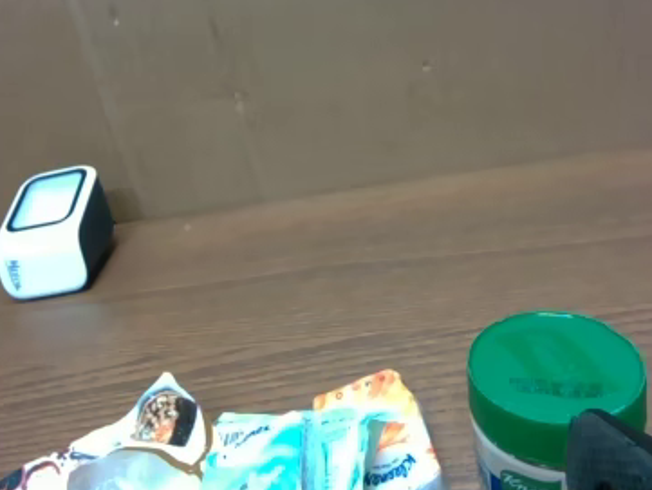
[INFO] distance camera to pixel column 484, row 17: 0.546 metres
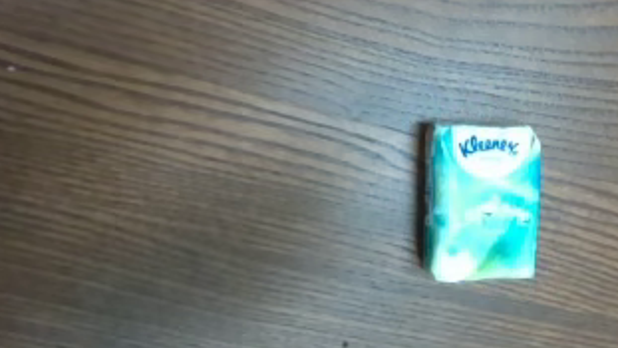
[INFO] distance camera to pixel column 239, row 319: 0.327 metres
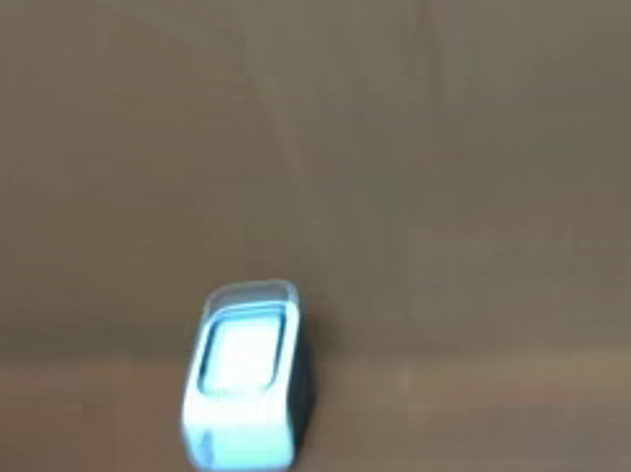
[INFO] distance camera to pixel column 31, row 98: 0.770 metres
